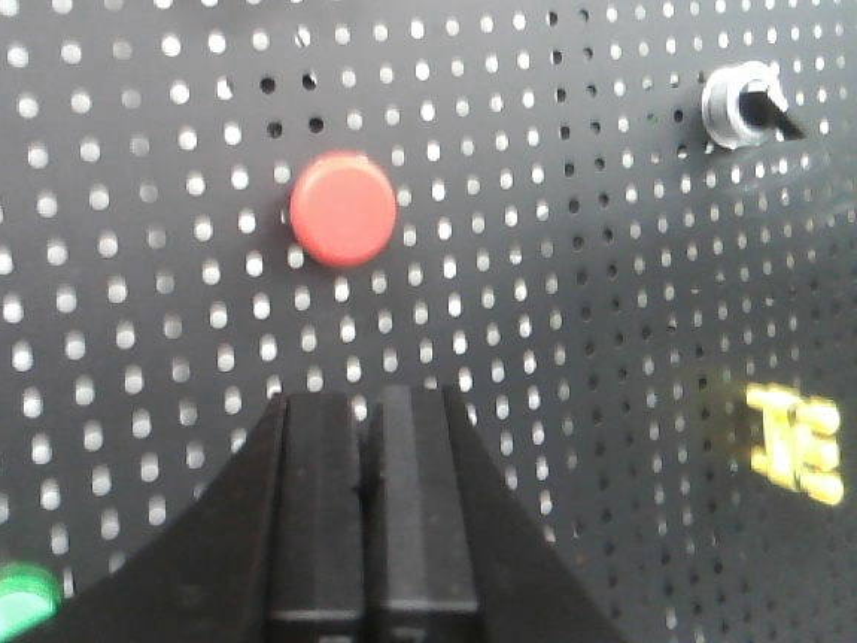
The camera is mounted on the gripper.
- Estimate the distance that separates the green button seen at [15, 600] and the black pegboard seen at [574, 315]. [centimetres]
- 23.5 centimetres
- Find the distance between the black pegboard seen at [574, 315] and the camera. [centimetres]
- 32.3 centimetres
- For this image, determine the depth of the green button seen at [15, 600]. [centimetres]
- 23.2 centimetres
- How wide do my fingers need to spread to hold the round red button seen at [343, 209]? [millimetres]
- 39 millimetres
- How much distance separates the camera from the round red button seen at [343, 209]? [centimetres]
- 25.6 centimetres
